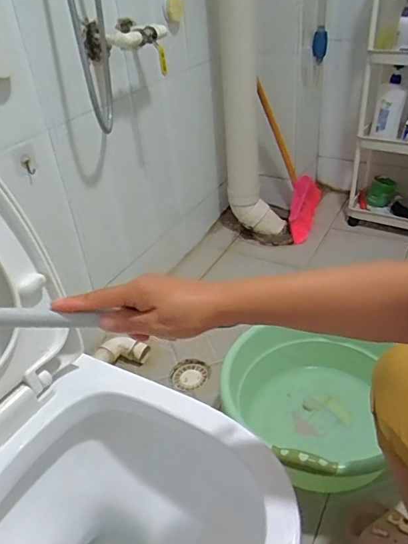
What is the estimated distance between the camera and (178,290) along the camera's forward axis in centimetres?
44.2

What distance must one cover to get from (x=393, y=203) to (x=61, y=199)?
1174mm

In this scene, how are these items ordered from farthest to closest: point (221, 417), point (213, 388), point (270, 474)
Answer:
point (213, 388)
point (221, 417)
point (270, 474)

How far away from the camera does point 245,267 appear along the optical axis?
1500mm

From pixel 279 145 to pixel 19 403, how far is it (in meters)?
1.297

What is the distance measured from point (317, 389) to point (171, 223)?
698 millimetres

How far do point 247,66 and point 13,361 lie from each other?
3.933 ft

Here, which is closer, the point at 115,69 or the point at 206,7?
the point at 115,69

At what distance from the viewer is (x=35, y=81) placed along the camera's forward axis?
931mm

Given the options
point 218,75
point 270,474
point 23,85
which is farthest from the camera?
point 218,75

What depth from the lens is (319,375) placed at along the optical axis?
1.081 meters

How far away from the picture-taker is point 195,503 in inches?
25.80

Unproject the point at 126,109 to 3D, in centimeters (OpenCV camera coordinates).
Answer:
(-19.1, -40.5, 117.4)

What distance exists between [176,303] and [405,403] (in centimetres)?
35.9

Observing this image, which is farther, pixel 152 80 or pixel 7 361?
pixel 152 80

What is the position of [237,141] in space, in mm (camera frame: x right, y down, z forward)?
(120, -453, 1607)

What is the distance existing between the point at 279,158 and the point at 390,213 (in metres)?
0.452

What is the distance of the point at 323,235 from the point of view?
1.663 meters

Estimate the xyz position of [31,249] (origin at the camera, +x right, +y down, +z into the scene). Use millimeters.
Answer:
(-224, -29, 622)

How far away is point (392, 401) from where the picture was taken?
60.1cm

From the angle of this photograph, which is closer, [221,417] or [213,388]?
[221,417]

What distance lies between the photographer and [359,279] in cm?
43.0

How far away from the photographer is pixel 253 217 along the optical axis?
5.289 feet
